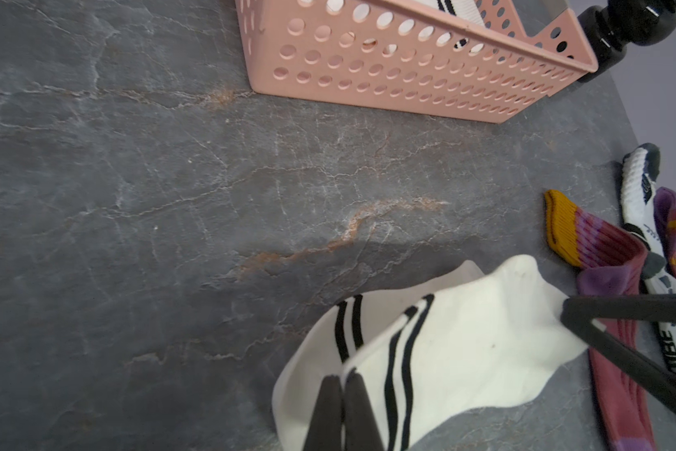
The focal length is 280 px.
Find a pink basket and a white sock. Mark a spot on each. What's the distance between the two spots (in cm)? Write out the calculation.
Pink basket: pixel (370, 54), depth ~ 16.7 cm
White sock: pixel (475, 348), depth ~ 15.3 cm
Difference in the image plane ~ 17.0 cm
Depth difference = 16.7 - 15.3 = 1.4 cm
Distance = sqrt(difference in the image plane**2 + depth difference**2) = sqrt(17.0**2 + 1.4**2) = 17.1 cm
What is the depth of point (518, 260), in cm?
16.5
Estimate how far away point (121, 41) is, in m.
0.156
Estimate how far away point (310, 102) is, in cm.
20.2
